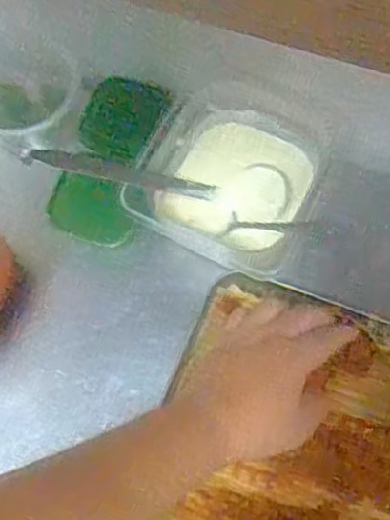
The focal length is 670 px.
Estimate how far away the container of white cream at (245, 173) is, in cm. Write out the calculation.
Edges: (149, 144), (301, 235)
True span: about 16.7 cm
Span in the image = sqrt((301 - 149)^2 + (235 - 144)^2) = 177 px
Depth = focal length * true span / span in the image = 670 * 16.7 / 177 = 63.2 cm
